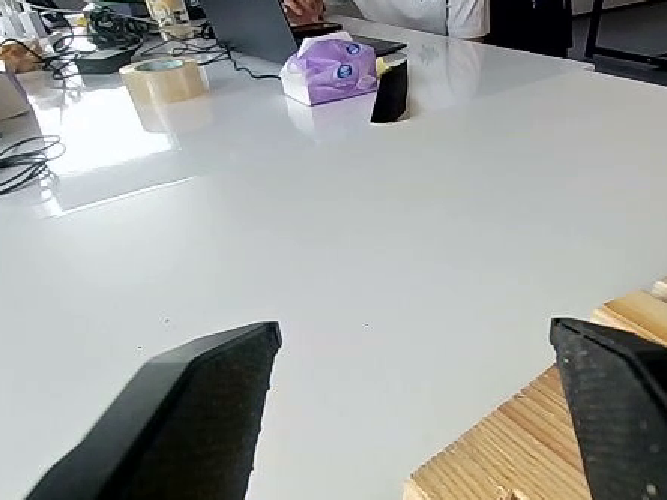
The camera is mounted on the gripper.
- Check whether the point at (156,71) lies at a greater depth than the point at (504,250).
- yes
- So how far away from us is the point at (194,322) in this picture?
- 0.332 meters
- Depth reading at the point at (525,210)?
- 0.398 meters
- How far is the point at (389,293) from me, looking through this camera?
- 0.331 meters
